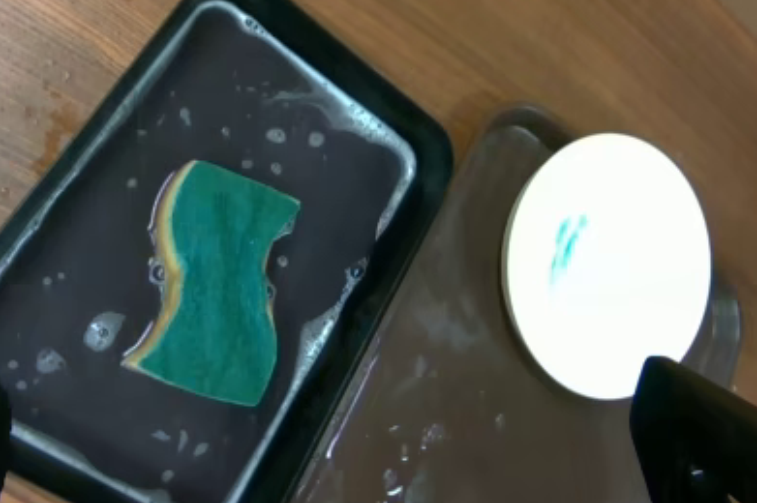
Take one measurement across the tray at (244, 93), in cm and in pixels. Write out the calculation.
True size: about 20.0 cm
Opposite edges: (56, 165), (342, 390)
Apparent size = sqrt((342 - 56)^2 + (390 - 165)^2) = 364 px
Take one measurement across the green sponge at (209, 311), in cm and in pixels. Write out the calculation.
True size: about 12.1 cm
Opposite edges: (193, 390), (239, 175)
Apparent size = sqrt((239 - 193)^2 + (390 - 175)^2) = 220 px
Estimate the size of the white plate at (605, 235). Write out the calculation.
True size: about 19.0 cm
Opposite edges: (606, 134), (606, 397)
Apparent size = 397 - 134 = 263 px
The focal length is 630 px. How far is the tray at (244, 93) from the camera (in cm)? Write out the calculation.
Depth = focal length * true size / apparent size = 630 * 20.0 / 364 = 34.6 cm
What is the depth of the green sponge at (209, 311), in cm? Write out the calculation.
Depth = focal length * true size / apparent size = 630 * 12.1 / 220 = 34.6 cm
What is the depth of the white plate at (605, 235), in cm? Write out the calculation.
Depth = focal length * true size / apparent size = 630 * 19.0 / 263 = 45.5 cm
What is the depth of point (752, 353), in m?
0.532
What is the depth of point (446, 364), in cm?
40.6
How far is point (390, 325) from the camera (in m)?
0.391
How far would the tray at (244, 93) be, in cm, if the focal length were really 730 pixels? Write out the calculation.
Depth = focal length * true size / apparent size = 730 * 20.0 / 364 = 40.1 cm
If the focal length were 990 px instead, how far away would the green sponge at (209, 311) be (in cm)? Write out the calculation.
Depth = focal length * true size / apparent size = 990 * 12.1 / 220 = 54.5 cm
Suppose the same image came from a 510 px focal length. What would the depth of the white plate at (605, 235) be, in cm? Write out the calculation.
Depth = focal length * true size / apparent size = 510 * 19.0 / 263 = 36.8 cm
